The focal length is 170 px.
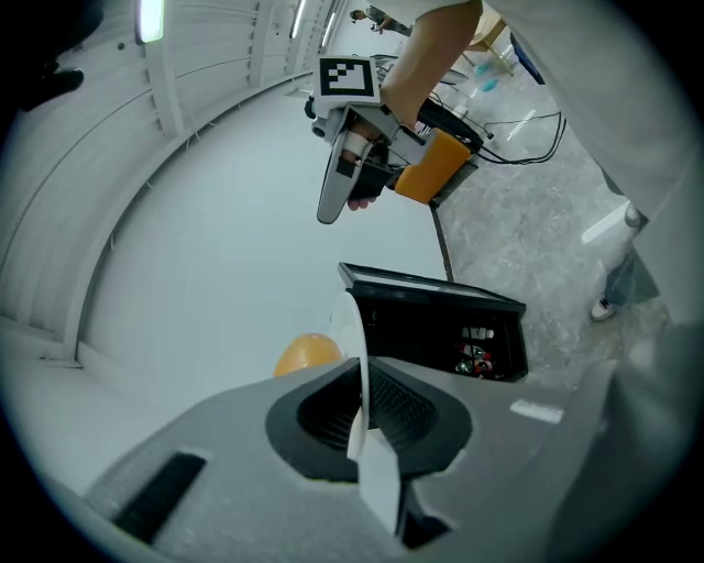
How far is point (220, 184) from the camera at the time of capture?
897mm

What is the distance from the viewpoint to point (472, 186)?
110.7cm

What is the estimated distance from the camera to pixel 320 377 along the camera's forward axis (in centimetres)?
7.6

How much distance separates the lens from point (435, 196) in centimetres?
146.2

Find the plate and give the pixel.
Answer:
(349,341)

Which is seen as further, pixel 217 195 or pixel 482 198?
pixel 482 198

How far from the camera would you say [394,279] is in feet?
2.446

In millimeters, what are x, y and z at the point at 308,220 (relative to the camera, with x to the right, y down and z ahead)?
(-295, -371, 1003)

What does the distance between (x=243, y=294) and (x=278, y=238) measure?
1.222 feet

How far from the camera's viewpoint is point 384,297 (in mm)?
456

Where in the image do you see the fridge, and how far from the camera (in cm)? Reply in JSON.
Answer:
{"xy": [436, 315], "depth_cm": 58.8}

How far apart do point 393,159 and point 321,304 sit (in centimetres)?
76.9

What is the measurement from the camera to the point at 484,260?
3.287 feet

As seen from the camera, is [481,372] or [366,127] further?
[481,372]

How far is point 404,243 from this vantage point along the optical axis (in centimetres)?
119.4

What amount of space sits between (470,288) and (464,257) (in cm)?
36.8

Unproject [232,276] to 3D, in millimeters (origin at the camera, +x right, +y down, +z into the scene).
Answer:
(-640, -10, 755)

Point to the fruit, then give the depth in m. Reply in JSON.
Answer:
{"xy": [305, 354], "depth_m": 0.121}

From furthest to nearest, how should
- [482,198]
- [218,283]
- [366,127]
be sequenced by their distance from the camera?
[482,198], [218,283], [366,127]

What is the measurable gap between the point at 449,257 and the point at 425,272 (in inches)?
14.69
